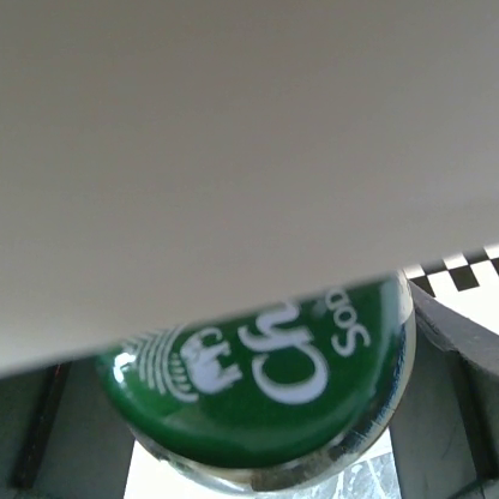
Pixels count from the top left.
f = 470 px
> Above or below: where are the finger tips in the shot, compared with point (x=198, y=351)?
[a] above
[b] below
a
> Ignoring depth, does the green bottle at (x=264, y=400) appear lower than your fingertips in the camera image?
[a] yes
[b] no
a
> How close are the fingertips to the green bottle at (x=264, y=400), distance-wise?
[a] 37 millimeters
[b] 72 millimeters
b
